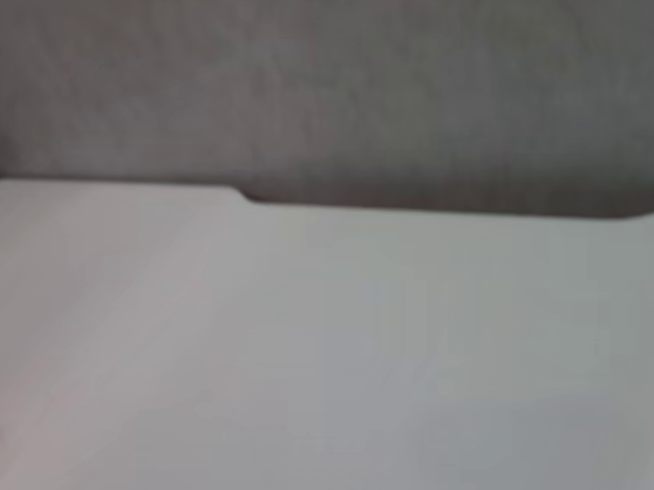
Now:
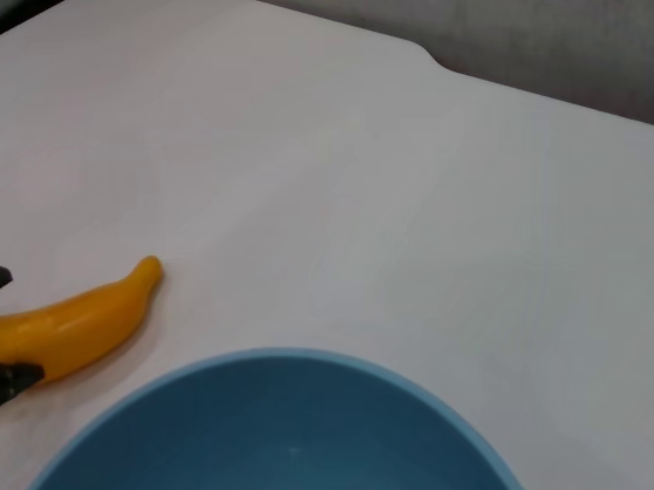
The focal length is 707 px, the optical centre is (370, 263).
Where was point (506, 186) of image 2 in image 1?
[297, 291]
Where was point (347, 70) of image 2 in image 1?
[171, 223]
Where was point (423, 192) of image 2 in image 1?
[225, 312]
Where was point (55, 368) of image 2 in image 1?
out of view
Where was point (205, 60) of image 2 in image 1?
[48, 243]
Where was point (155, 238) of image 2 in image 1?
out of view
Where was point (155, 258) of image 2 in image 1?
out of view
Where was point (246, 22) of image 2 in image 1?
[88, 203]
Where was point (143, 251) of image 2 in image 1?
out of view
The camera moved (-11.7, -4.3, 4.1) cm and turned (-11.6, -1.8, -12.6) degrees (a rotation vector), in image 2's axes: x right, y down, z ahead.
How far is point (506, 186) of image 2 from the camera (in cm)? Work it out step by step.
Match in image 1: (297, 291)
Lens distortion: small
Without the rotation = (297, 291) rotated by (11.6, 1.8, 12.6) degrees = (330, 134)
Disparity in x = 330 − 506 = -176 px
Pixels from centre = 330 − 370 = -40 px
Depth = (focal length × move right − pixels from centre × move ahead) / disparity = (707 × (-11.7) − (-40) × 4.1) / (-176) = (-8271.9 − (-164)) / (-176) = -8107.9 / (-176) = 46.1 cm
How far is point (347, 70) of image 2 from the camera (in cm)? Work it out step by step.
Match in image 1: (171, 223)
Lens distortion: small
Without the rotation = (171, 223) rotated by (11.6, 1.8, 12.6) degrees = (217, 36)
Disparity in x = 217 − 347 = -130 px
Pixels from centre = 217 − 370 = -153 px
Depth = (focal length × move right − pixels from centre × move ahead) / disparity = (707 × (-11.7) − (-153) × 4.1) / (-130) = (-8271.9 − (-627.3)) / (-130) = -7644.6 / (-130) = 58.8 cm
